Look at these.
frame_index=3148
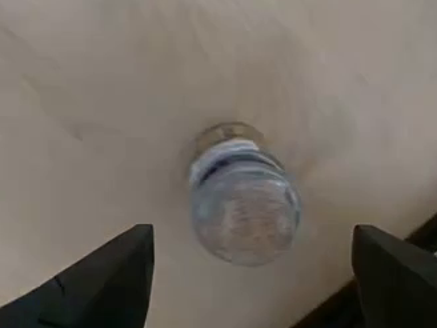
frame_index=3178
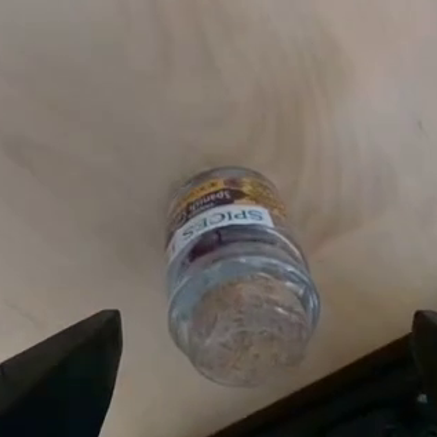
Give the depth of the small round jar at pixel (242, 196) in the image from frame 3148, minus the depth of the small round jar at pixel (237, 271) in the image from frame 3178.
4.3 centimetres
